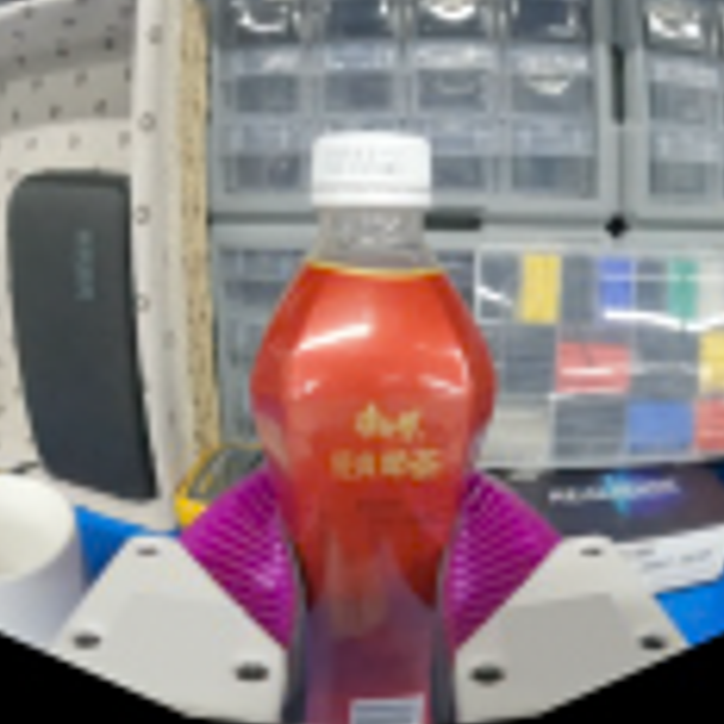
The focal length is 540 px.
The camera is separated from the surface at (x=184, y=315) by 32.9 cm.
The range from the camera to the surface at (x=371, y=121) is 33.0 cm.
From where the picture was taken, the surface at (x=689, y=252) is about 28.5 cm away.
Of the surface at (x=53, y=346) and the surface at (x=15, y=452), nearest the camera position is the surface at (x=53, y=346).
The straight-line distance between the surface at (x=53, y=346) and the surface at (x=184, y=315) is 9.2 cm.
The distance of the surface at (x=689, y=252) from the surface at (x=15, y=452) is about 51.7 cm.
Seen from the camera, the surface at (x=608, y=477) lies at a depth of 30.7 cm.
